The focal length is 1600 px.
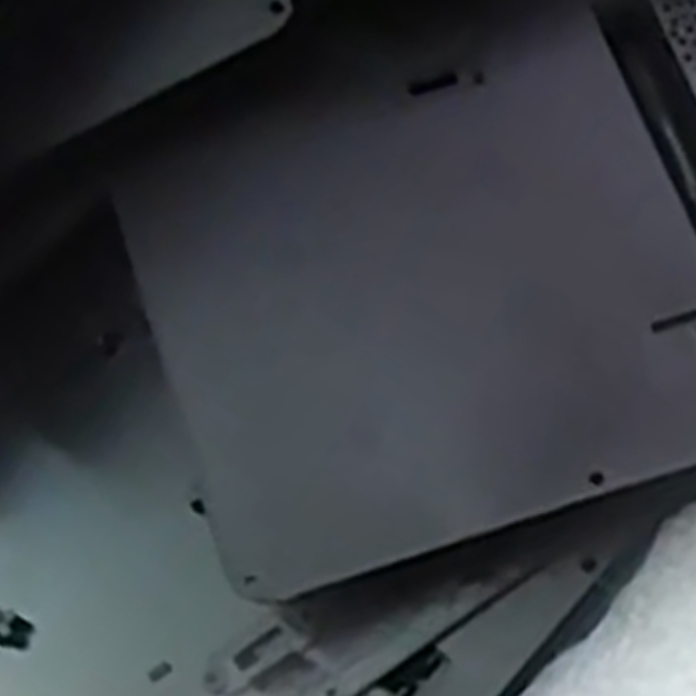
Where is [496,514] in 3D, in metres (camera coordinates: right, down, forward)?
(0.027, 0.030, 0.284)

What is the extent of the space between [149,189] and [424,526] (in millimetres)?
86

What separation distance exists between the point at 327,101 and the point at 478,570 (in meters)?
0.097

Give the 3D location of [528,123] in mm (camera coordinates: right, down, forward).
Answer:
(36, -45, 321)

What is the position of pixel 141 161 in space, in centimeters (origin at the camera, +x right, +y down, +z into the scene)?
(-3.9, -3.6, 31.6)

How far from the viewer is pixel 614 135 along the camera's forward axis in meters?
0.318

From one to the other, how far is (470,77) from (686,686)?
0.130m

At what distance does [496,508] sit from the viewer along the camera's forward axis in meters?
0.285

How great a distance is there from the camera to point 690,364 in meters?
0.293

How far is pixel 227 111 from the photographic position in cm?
31.6

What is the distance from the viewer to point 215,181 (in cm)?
31.3

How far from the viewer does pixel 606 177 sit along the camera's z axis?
313 mm

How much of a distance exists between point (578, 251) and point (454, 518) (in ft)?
0.196

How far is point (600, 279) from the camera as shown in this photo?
30.3 centimetres

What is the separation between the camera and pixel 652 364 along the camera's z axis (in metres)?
0.294

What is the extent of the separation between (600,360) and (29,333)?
0.113m

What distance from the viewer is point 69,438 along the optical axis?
32.5 centimetres
